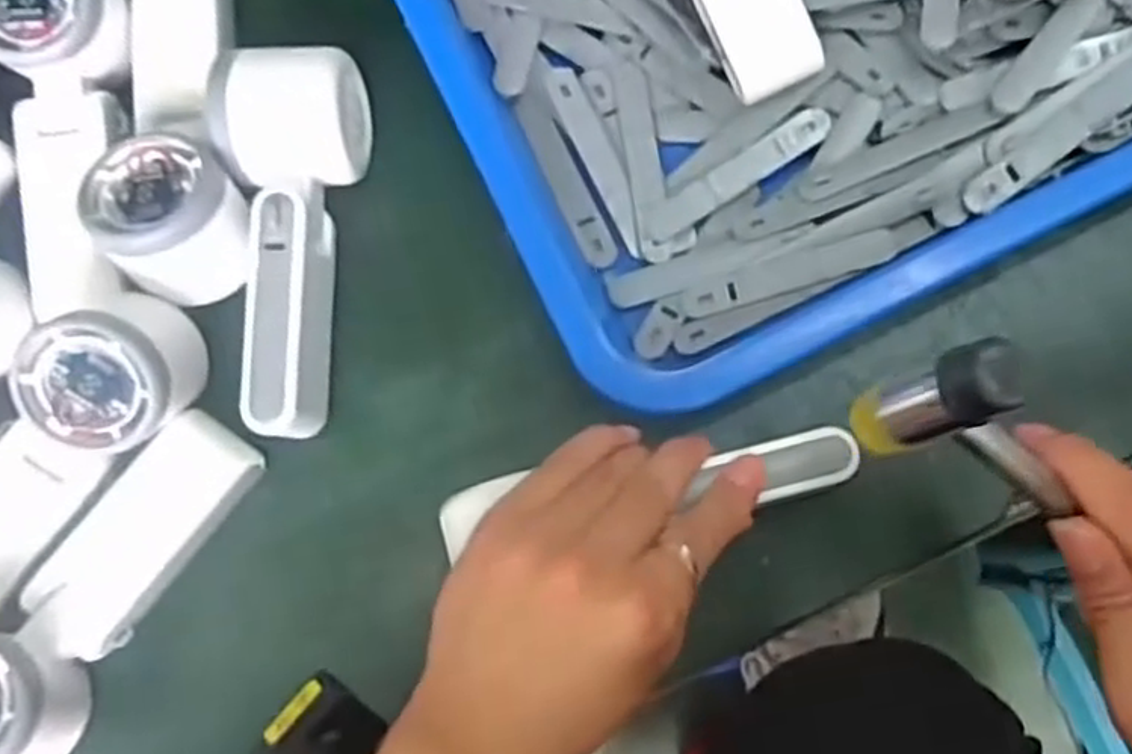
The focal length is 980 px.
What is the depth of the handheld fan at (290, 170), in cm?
41.7
